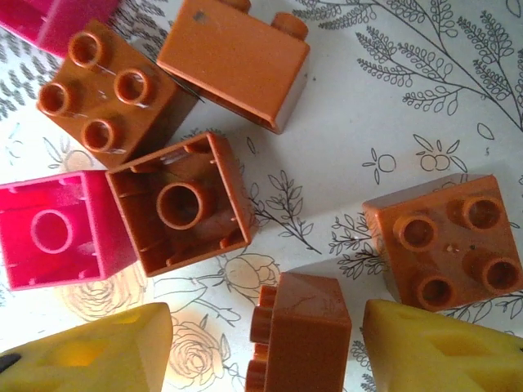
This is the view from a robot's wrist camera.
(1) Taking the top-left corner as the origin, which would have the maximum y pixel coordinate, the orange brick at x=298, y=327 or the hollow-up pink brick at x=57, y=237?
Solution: the orange brick
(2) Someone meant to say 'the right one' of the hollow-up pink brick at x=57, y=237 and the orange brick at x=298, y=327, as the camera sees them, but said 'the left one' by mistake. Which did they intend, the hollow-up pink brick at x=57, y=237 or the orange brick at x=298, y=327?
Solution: the orange brick
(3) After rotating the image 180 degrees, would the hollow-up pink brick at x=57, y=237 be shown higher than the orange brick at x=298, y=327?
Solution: no
